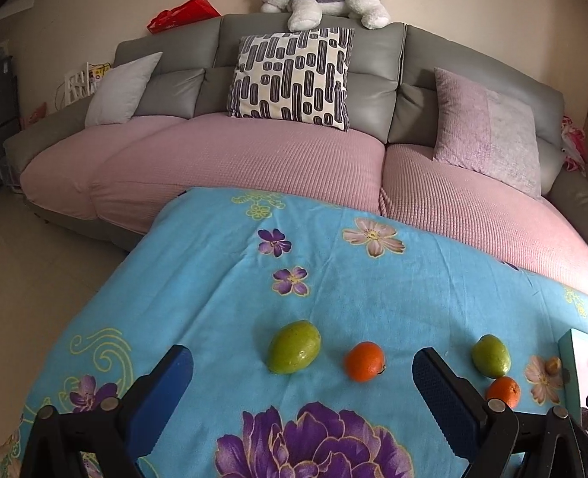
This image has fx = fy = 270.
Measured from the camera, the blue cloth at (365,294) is eleven inches away.
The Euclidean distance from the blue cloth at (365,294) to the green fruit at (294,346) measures four inches.
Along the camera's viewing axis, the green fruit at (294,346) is eight inches out.
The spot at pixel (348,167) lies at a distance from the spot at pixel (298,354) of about seventeen inches.
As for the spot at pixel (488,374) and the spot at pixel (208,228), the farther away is the spot at pixel (208,228).
